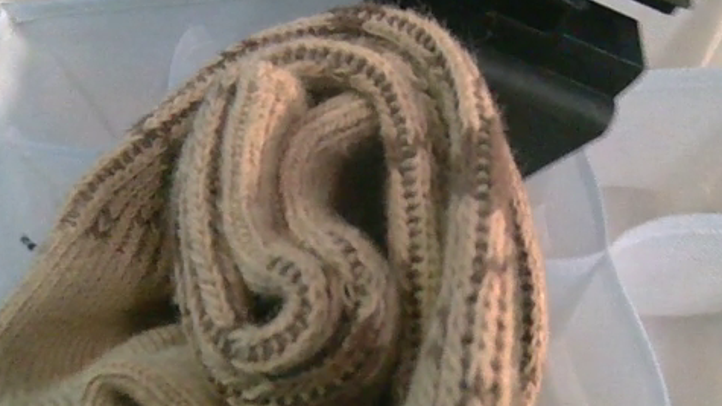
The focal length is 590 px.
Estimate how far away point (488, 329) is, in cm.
5.5
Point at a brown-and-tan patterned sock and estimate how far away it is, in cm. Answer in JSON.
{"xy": [251, 373], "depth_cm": 5.8}
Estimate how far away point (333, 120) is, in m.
0.067
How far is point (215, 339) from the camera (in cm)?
6.0
